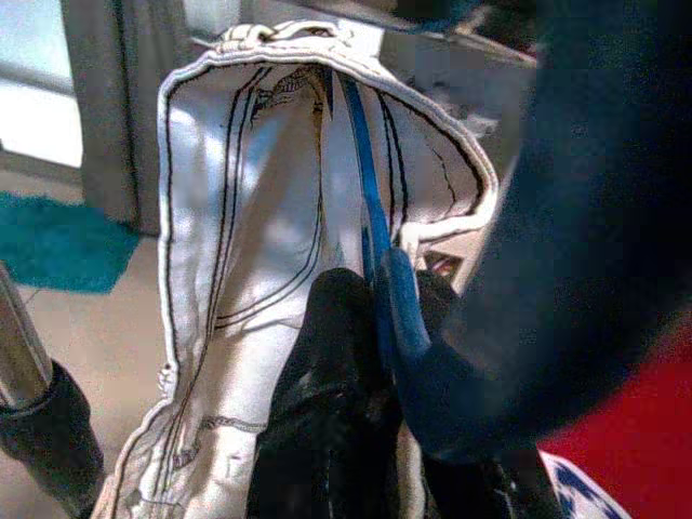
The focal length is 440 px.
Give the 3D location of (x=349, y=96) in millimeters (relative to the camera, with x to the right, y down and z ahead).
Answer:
(1, -34, 95)

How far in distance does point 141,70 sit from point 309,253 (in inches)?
34.28

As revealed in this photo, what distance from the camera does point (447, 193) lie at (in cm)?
9.7

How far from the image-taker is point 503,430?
0.059 meters

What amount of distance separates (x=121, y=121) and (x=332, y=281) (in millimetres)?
986

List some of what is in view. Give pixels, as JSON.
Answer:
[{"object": "blue hanger", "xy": [372, 261]}]

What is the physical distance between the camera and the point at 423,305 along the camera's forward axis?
69 mm

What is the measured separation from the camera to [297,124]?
0.371ft

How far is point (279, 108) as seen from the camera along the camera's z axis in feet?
0.355

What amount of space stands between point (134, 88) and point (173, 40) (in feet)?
0.417

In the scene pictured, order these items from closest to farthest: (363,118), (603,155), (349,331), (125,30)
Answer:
(603,155) → (349,331) → (363,118) → (125,30)

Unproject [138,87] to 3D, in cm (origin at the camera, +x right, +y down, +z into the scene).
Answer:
(-40.7, -32.8, 85.1)

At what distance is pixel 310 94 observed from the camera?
0.103 m

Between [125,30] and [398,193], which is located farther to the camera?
[125,30]

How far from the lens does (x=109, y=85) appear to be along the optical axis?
33.87 inches

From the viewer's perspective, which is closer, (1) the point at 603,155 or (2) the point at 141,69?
(1) the point at 603,155

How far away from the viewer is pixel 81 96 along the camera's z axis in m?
0.884

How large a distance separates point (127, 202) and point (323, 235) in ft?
3.419
